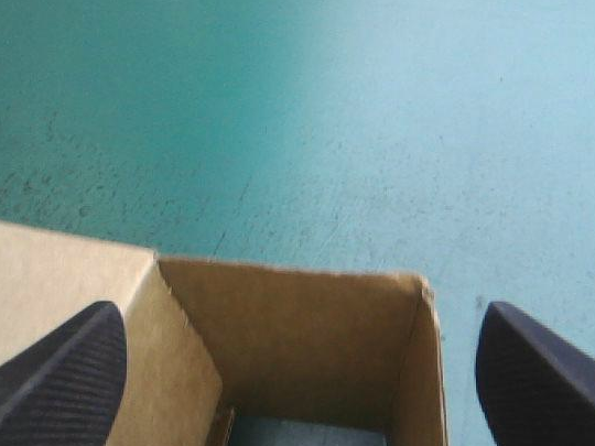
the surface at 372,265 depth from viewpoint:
15.8 in
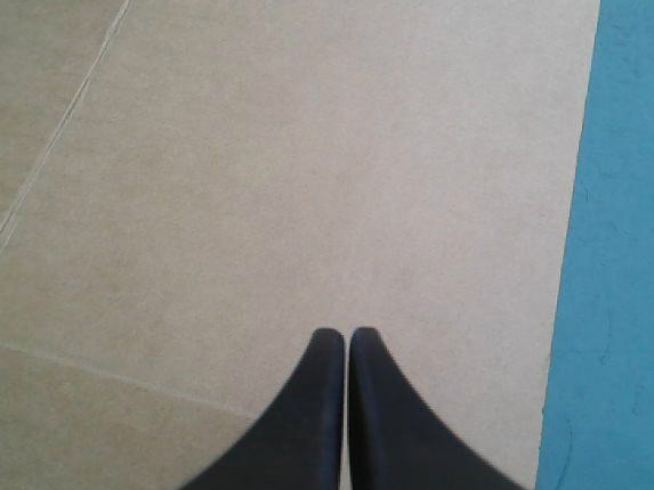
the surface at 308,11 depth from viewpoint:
13.5 in
